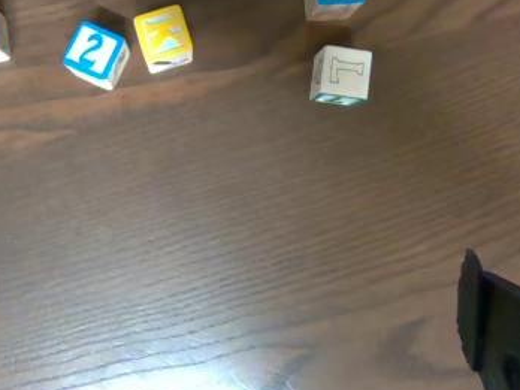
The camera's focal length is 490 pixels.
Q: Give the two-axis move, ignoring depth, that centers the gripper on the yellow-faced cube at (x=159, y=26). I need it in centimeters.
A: 2.9 centimeters left / 1.8 centimeters up
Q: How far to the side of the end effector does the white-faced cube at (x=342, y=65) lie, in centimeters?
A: 8.5 centimeters right
